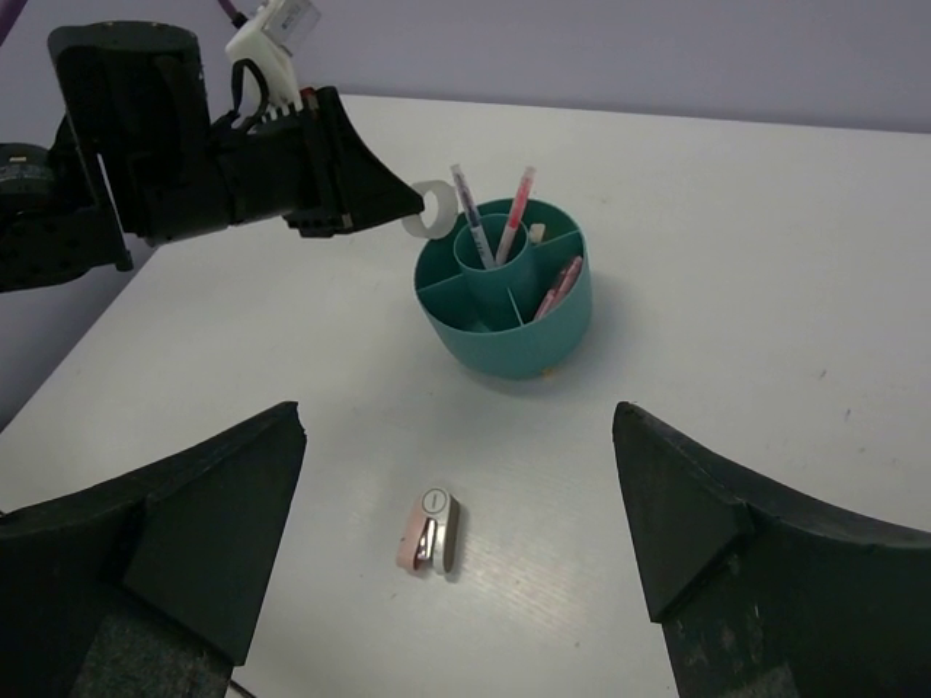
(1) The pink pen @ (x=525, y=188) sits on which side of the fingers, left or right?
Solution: right
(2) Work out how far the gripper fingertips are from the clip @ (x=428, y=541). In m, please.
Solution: 0.32 metres
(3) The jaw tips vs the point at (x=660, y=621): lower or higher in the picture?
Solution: higher
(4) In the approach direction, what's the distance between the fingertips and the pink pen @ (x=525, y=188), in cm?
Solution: 29 centimetres
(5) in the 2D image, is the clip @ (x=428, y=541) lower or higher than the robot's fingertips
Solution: lower
